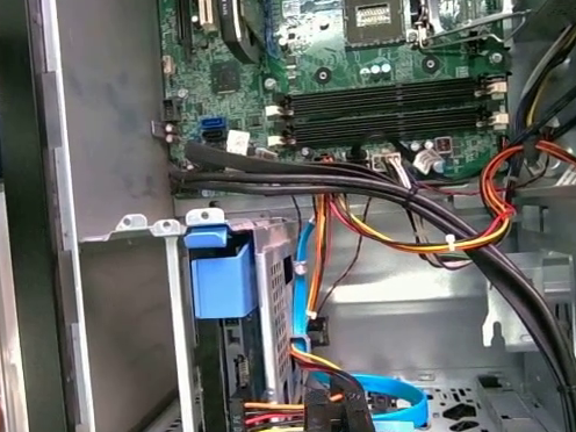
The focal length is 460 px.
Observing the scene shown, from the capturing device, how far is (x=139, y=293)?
11.91 inches

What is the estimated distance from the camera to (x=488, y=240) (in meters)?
0.235

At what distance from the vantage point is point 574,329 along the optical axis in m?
0.226

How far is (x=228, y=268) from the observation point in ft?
0.657

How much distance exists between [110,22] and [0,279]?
0.824ft

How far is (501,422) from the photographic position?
0.837 feet

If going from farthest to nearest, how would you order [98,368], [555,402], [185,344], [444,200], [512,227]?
[444,200] → [512,227] → [555,402] → [98,368] → [185,344]

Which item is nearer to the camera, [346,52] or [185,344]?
[185,344]

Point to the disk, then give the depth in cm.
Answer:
(223, 293), 20.0 cm

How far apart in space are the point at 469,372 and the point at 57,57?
328mm

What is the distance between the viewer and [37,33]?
20.1 centimetres

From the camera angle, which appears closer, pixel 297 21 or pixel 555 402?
pixel 555 402

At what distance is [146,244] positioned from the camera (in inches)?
12.57

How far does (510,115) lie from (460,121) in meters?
0.037

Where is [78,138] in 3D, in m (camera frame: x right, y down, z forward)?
(-0.112, -0.041, 0.252)

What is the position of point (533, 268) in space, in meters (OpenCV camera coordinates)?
(0.148, 0.032, 0.268)

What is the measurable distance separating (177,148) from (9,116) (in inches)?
6.22

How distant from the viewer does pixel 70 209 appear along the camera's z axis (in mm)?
203
